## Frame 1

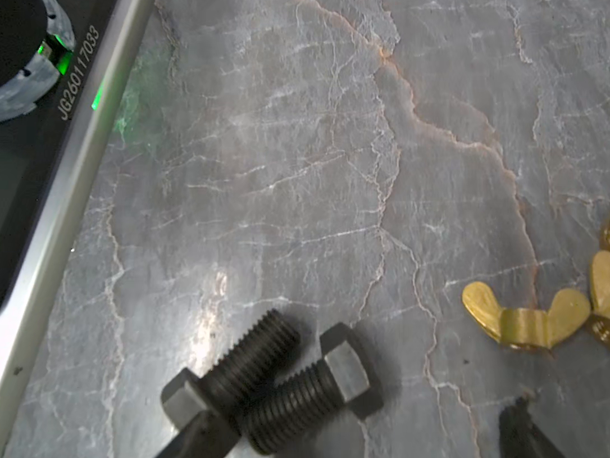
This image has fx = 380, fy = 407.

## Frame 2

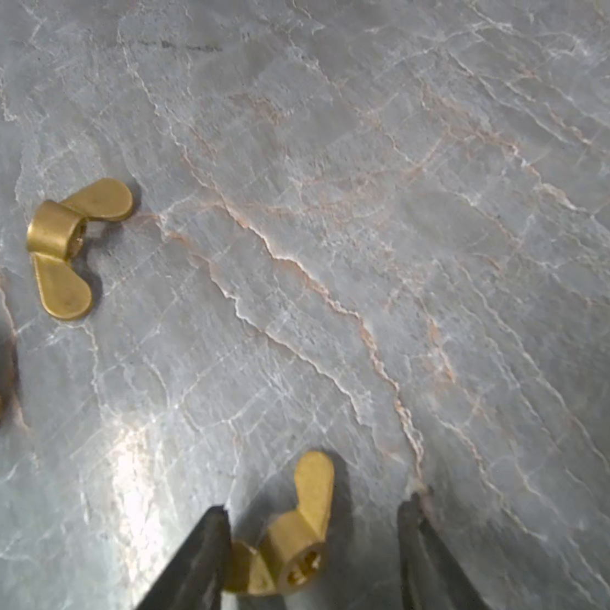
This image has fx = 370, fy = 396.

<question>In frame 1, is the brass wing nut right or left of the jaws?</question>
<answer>Right</answer>
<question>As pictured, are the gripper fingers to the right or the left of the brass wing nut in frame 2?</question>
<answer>Right</answer>
